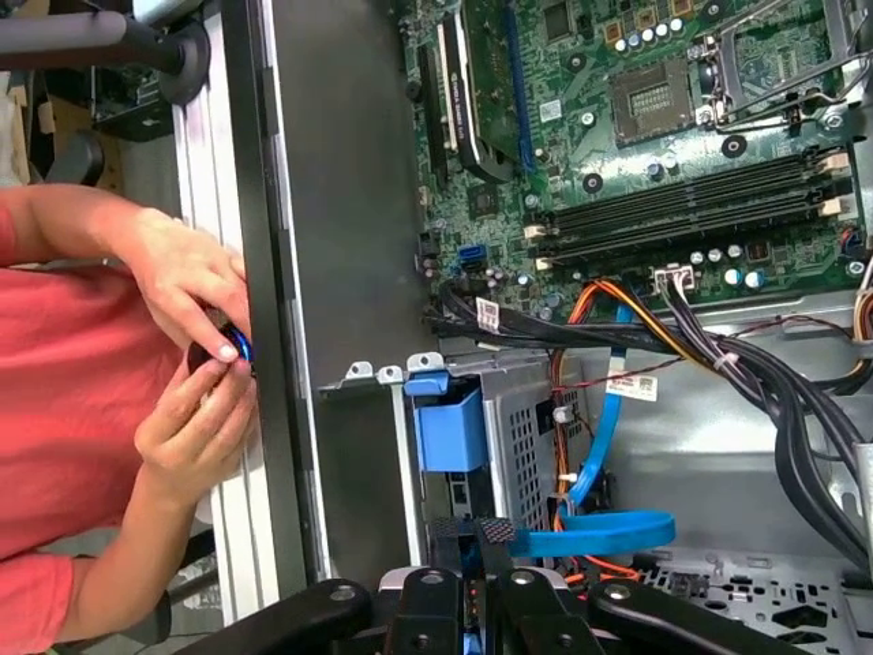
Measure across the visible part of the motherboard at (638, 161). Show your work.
True span ~ 24.9 cm
Edge pixels: (418, 161), (851, 161)
Span in the image = 851 - 418 = 433 px
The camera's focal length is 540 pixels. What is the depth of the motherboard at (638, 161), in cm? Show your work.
Depth = focal length * true span / span in the image = 540 * 24.9 / 433 = 31.1 cm
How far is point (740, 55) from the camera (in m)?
0.281
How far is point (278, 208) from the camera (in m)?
0.247
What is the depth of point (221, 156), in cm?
52.3
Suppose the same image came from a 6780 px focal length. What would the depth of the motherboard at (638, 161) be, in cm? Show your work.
Depth = focal length * true span / span in the image = 6780 * 24.9 / 433 = 389.9 cm
